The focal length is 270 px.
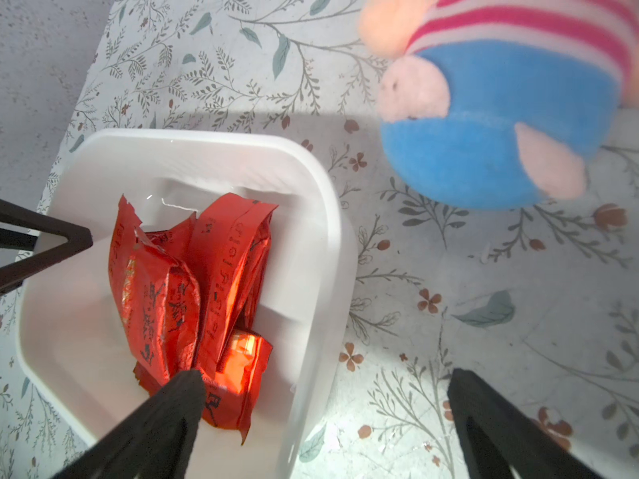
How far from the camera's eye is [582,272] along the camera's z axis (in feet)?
0.395

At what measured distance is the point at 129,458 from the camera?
68 mm

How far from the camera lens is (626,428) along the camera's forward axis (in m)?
0.106

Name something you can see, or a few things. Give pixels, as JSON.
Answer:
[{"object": "shallow white plastic storage box", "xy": [202, 138]}]

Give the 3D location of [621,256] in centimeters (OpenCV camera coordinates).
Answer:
(13.4, 0.7, 11.5)

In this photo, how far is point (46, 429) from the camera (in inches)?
10.81

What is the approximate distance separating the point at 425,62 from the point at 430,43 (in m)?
0.017

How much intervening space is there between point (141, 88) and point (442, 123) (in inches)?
14.11

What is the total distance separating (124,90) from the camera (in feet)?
1.096

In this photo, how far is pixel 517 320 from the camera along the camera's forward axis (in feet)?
0.419

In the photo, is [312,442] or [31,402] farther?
[31,402]

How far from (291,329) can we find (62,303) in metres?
0.191

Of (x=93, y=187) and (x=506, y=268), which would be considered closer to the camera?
(x=506, y=268)

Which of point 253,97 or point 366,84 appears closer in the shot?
point 366,84

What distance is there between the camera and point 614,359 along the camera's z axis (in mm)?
111

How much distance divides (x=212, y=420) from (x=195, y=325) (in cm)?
5.3

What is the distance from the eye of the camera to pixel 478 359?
0.132 m

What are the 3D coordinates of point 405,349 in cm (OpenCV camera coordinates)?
(4.7, 5.6, 14.7)
